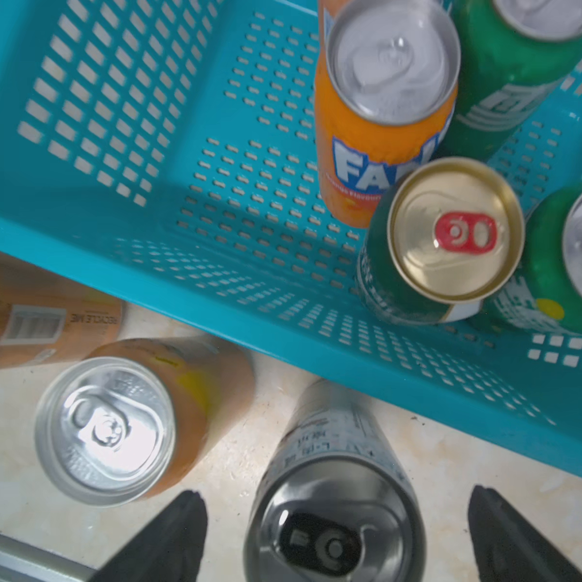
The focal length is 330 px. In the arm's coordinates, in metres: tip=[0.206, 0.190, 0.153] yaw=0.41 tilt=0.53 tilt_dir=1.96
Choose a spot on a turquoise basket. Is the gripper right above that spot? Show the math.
Turquoise basket: at (127, 160)
Going straight down, the gripper lands at: (340, 490)
Offset right in the image ≈ -0.130 m
Offset up in the image ≈ 0.139 m
Image right, in the arm's axes = (cos(yaw), sin(yaw)) = (cos(0.41), sin(0.41)) = (0.917, 0.399)
Image up, in the arm's axes = (-sin(yaw), cos(yaw)) = (-0.399, 0.917)
Move = offset right * image right + offset up * image up = -0.130 * (0.917, 0.399) + 0.139 * (-0.399, 0.917) = (-0.175, 0.076) m
Goal = tip + move = (0.206, 0.190) + (-0.175, 0.076) = (0.031, 0.266) m
Distance to move = sqrt((-0.175)^2 + 0.076^2) = 0.191 m
Lined up (within 0.02 m)? 0.191 >= 0.02, so no
